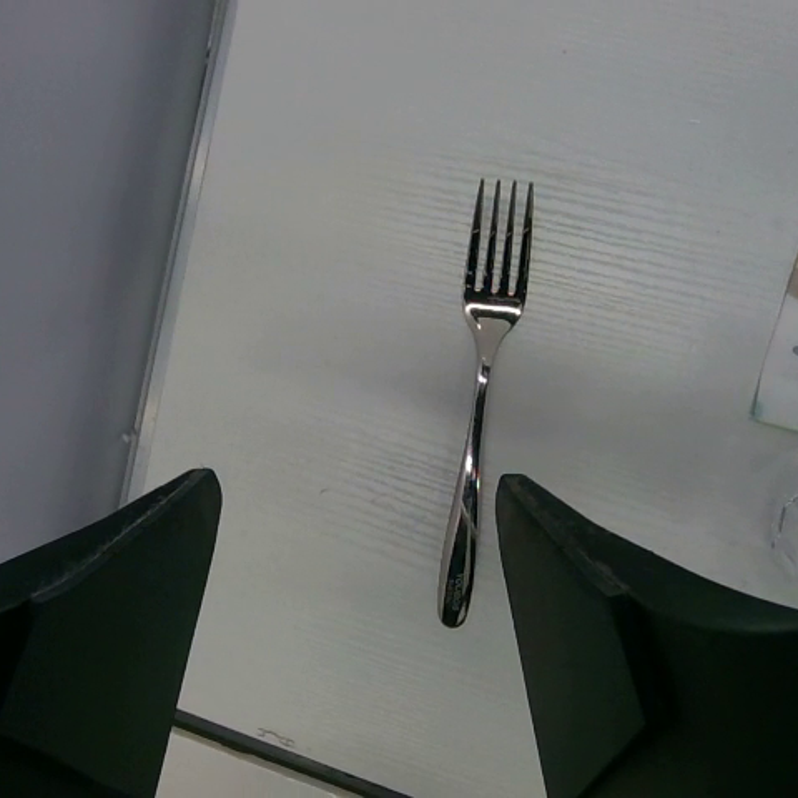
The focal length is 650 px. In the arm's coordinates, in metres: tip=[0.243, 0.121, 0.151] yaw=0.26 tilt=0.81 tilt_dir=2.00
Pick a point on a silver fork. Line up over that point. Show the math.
Silver fork: pixel (492, 306)
Where the gripper would land: (425, 420)
Offset right in the image ~ 0.028 m
Offset up in the image ~ 0.050 m
Image right, in the arm's axes = (cos(yaw), sin(yaw)) = (cos(0.26), sin(0.26)) = (0.966, 0.257)
Image up, in the arm's axes = (-sin(yaw), cos(yaw)) = (-0.257, 0.966)
Move = offset right * image right + offset up * image up = 0.028 * (0.966, 0.257) + 0.050 * (-0.257, 0.966) = (0.014, 0.055) m
Target = tip + move = (0.243, 0.121) + (0.014, 0.055) = (0.257, 0.176) m
Distance to move = sqrt(0.014**2 + 0.055**2) = 0.057 m
Lined up already (within 0.02 m)? 0.057 >= 0.02, so no
